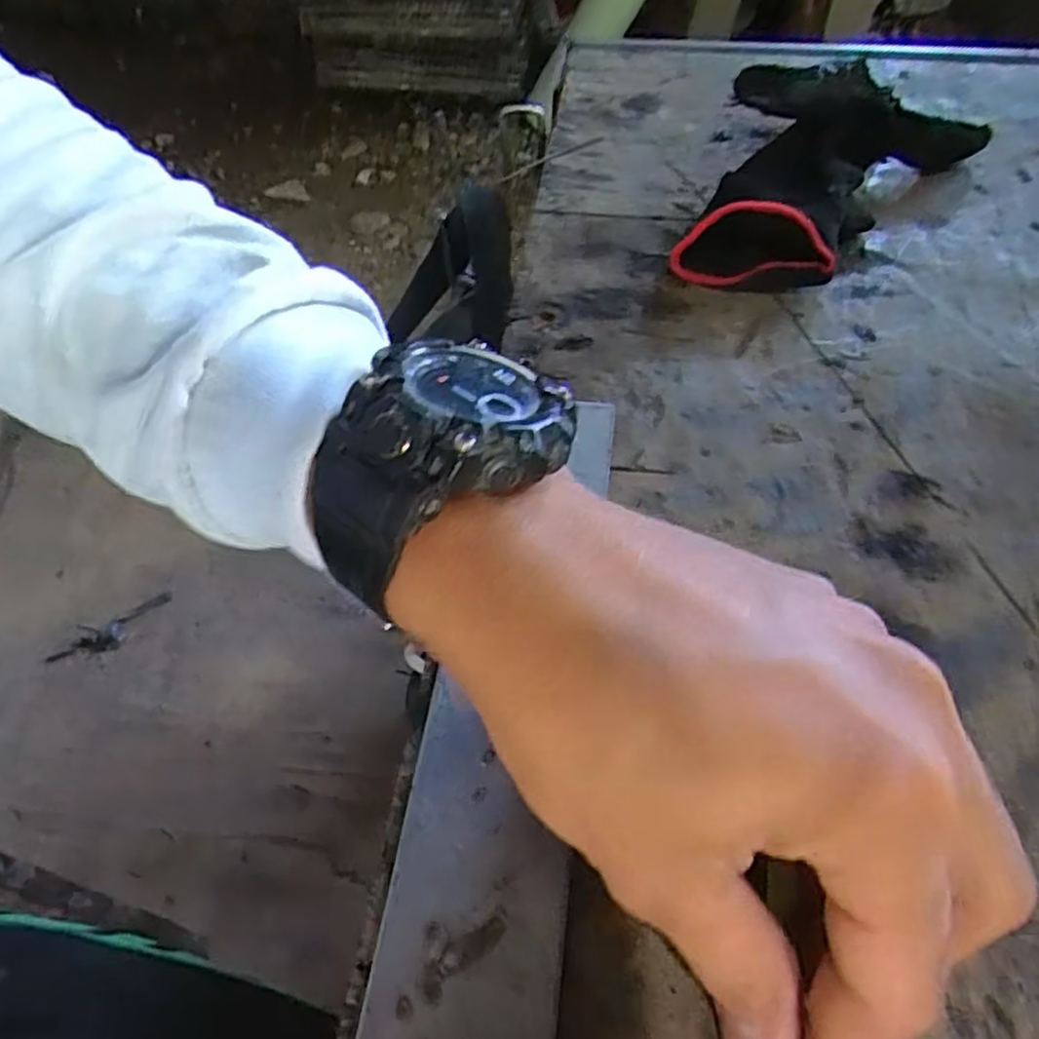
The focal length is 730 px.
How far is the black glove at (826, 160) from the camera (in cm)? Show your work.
Edges: (670, 271), (991, 131)
Real span ≈ 17.2 cm
Apparent span = √((991 − 670)² + (271 − 131)²) = 350 px
Depth = focal length × real span / apparent span = 730 × 17.2 / 350 = 35.9 cm
